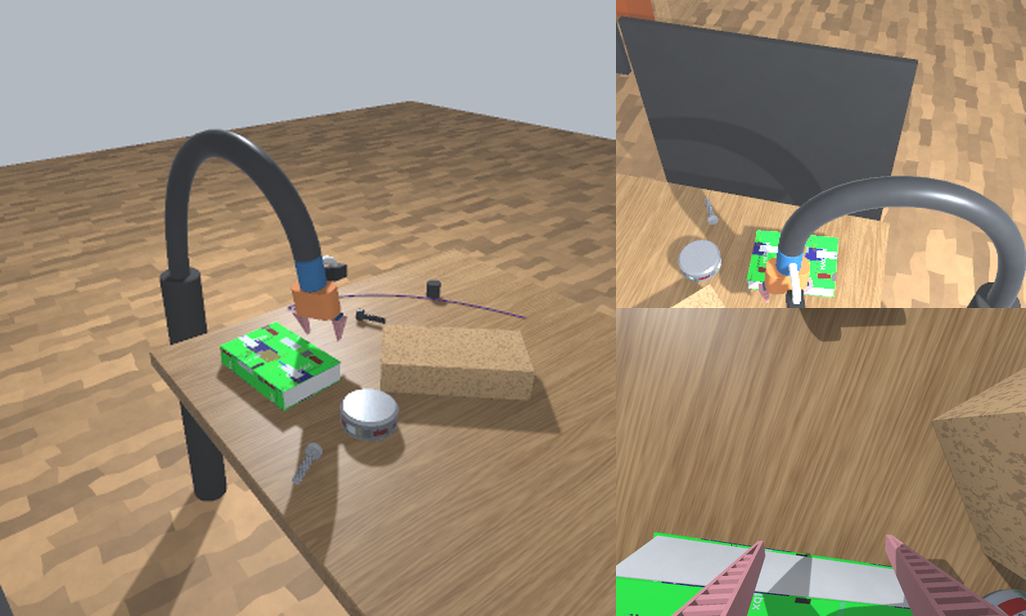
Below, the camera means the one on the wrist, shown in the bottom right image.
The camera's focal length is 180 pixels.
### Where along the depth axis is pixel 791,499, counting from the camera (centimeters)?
12 cm

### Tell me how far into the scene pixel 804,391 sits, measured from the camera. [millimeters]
113 mm

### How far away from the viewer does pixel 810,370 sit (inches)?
4 in

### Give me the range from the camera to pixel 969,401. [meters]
0.12 m

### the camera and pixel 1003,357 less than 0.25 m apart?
yes

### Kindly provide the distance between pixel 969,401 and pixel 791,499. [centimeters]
14 cm

